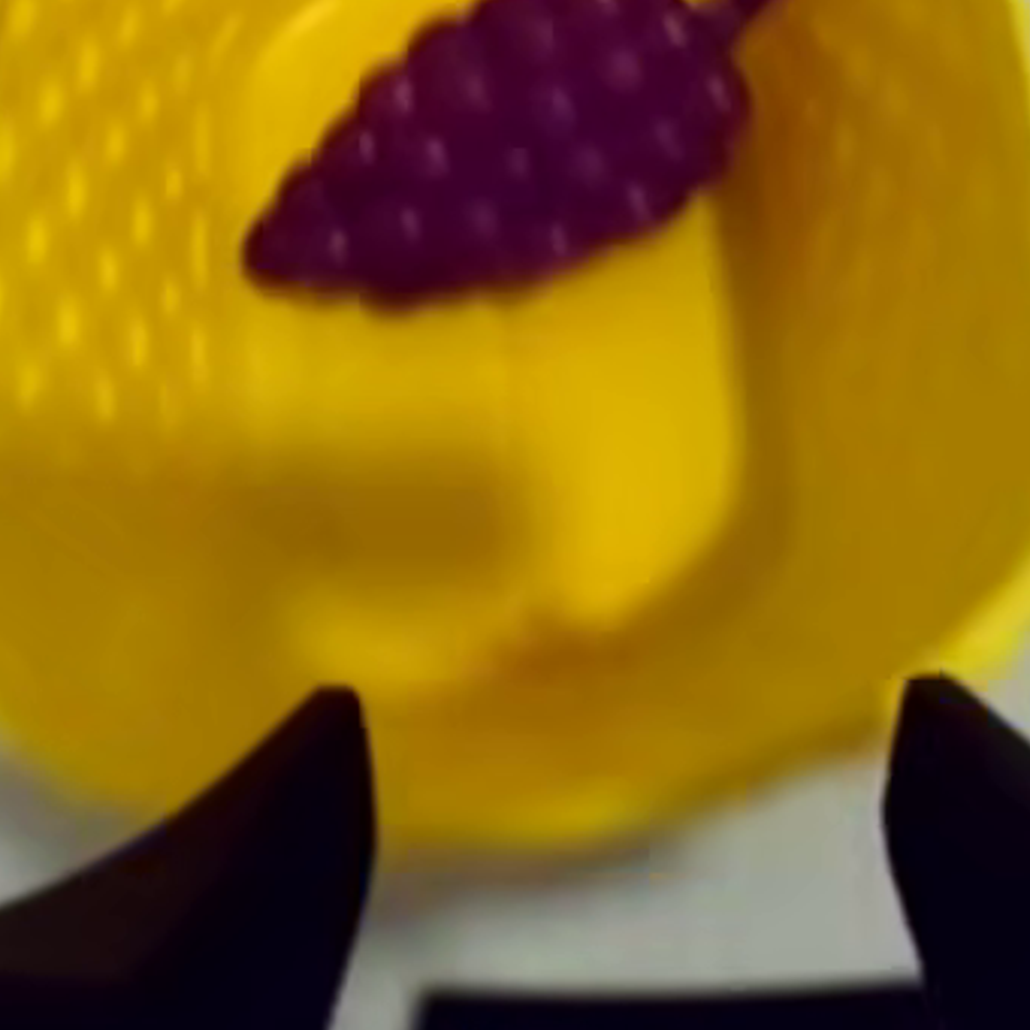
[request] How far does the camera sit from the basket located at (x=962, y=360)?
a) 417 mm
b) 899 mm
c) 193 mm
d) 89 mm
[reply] c
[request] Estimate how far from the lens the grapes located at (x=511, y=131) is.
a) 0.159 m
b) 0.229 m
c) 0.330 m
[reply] b
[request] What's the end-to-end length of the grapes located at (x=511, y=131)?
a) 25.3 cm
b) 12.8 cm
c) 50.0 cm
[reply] b
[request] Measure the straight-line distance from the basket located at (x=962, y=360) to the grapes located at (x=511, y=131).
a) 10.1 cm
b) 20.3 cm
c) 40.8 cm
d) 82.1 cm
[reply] a
